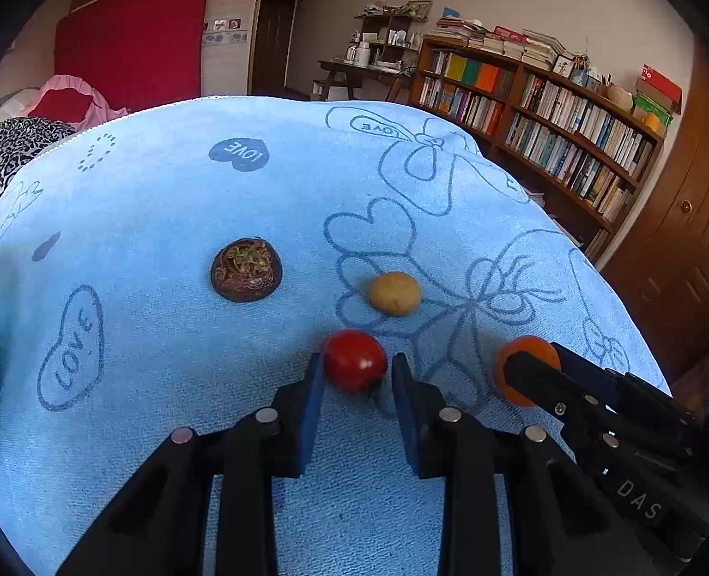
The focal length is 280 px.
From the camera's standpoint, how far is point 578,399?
7.9 centimetres

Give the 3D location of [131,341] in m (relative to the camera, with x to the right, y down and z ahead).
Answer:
(-0.118, 0.028, 0.114)

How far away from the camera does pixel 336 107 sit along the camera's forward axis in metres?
0.343

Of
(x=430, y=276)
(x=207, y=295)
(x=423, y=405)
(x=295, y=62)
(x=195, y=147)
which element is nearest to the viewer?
(x=423, y=405)

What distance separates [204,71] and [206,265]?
348.0cm

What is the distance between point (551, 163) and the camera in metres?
1.101

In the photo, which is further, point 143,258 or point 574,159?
point 574,159

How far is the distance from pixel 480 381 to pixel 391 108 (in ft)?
1.360

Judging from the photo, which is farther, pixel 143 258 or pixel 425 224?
pixel 425 224

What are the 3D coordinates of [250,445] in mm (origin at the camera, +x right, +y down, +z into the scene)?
(-28, 42, 64)

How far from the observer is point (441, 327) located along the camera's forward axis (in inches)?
6.24

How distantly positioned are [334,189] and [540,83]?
1560mm

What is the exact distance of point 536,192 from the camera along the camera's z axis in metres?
1.248

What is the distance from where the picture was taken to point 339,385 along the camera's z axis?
11.6 centimetres

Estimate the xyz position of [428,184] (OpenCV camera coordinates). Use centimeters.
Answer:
(7.2, -10.1, 25.8)

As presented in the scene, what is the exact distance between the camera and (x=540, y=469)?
4.9 centimetres

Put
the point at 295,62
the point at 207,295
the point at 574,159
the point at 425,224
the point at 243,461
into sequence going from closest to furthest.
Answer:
the point at 243,461
the point at 207,295
the point at 425,224
the point at 574,159
the point at 295,62

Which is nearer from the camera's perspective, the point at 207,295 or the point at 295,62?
the point at 207,295

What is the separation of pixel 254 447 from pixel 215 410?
0.186ft

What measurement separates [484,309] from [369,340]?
0.319ft

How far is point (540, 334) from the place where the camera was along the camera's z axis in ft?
0.557

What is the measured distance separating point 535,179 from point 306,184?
5.076ft

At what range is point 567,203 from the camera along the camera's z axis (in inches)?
44.80
